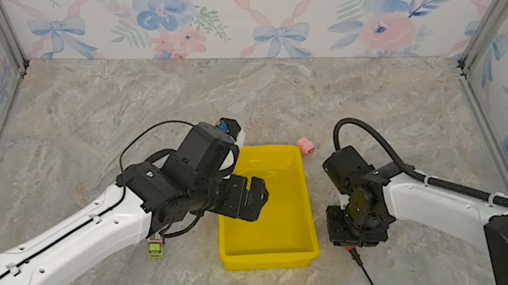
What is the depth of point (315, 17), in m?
1.151
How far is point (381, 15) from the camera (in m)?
1.151
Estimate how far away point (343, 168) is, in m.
0.774
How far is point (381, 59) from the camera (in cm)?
123.8
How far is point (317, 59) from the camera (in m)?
1.240
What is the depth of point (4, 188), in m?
0.999
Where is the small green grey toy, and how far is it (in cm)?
(156, 242), 88.9 cm
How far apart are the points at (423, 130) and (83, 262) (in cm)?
86.8
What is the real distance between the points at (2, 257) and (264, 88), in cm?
81.3
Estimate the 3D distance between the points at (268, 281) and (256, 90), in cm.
47.0
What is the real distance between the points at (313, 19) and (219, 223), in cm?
57.3
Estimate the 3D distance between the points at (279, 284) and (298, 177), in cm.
20.5
